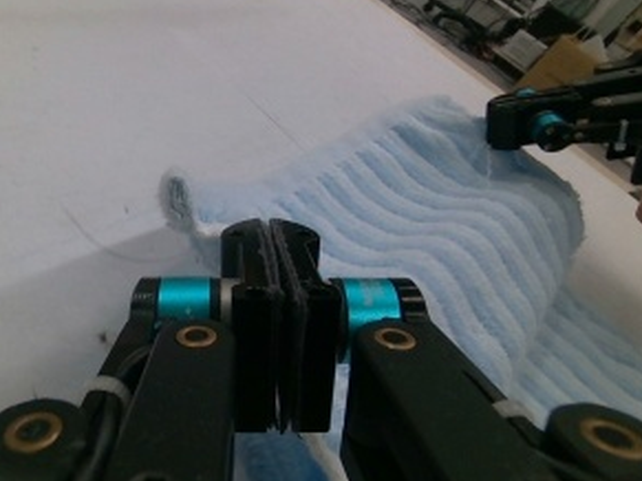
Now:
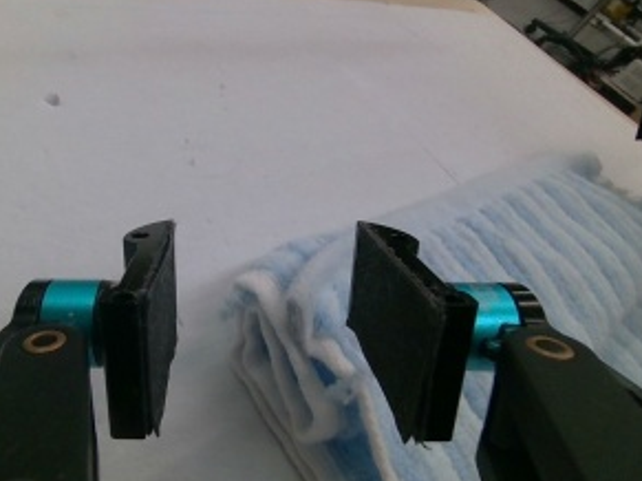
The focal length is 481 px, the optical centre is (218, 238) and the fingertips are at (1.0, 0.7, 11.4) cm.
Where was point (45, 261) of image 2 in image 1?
out of view
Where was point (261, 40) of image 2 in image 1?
[86, 7]
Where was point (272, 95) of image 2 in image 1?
[90, 56]
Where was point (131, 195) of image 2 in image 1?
out of view
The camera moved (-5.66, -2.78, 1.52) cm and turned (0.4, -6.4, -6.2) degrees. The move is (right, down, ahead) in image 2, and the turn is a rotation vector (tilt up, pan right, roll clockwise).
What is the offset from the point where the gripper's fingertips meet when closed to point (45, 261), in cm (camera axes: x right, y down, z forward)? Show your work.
In image 1: out of view, so can't triangulate
Depth by eye: about 14.4 cm
Right of the camera = (x - centre x) * depth / focal length = (45 - 218) * 14.4 / 481 = -5.2 cm
Down from the camera = (y - centre y) * depth / focal length = (261 - 238) * 14.4 / 481 = 0.7 cm
Offset = (right, down, depth) - fingertips = (-5.2, 0.7, 14.4) - (1.0, 0.7, 11.4) = (-6.2, 0.0, 3.0) cm
Between the fingers? no
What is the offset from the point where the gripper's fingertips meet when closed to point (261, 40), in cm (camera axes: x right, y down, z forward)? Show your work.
In image 1: (86, 7)
Lens distortion: small
With the camera's turn undone = (86, 7) rotated by (-0.4, 6.4, 6.2) degrees = (167, 6)
Disparity in x = 167 - 261 = -94 px
Pixels from centre = 167 - 218 = -51 px
Depth = (focal length * move right - pixels from centre * move ahead) / disparity = (481 * (-5.66) - (-51) * 1.52) / (-94) = (-2722.46 - (-77.52)) / (-94) = -2644.94 / (-94) = 28.1 cm
Right of the camera = (x - centre x) * depth / focal length = (261 - 218) * 28.1 / 481 = 2.5 cm
Down from the camera = (y - centre y) * depth / focal length = (40 - 238) * 28.1 / 481 = -11.6 cm
Offset = (right, down, depth) - fingertips = (2.5, -11.6, 28.1) - (1.0, 0.7, 11.4) = (1.5, -12.3, 16.7) cm
Between the fingers? no
